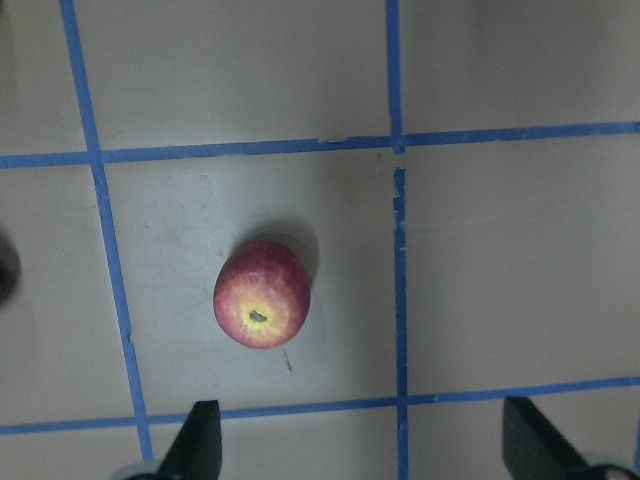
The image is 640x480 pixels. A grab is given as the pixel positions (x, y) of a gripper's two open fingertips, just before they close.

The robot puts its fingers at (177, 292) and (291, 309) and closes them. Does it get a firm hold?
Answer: No

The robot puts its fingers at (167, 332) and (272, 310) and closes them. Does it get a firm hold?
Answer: No

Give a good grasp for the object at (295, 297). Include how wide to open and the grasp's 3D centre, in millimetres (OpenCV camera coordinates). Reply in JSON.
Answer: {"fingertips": [[205, 281], [319, 299]], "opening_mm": 90, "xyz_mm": [-46, 38, 364]}

